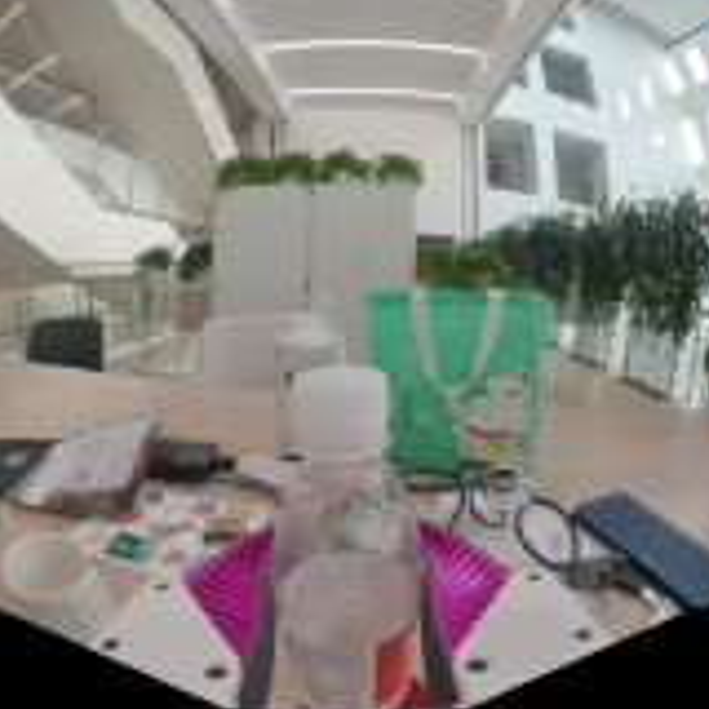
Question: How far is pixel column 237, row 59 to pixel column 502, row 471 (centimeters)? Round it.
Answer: It's about 671 cm.

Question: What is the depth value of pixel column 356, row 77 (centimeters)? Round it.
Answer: Maybe 594 cm.

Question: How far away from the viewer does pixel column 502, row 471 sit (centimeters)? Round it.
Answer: Estimated at 43 cm.

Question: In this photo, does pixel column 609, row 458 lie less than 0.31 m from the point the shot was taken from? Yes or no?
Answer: No

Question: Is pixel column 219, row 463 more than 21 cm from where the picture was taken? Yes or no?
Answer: Yes

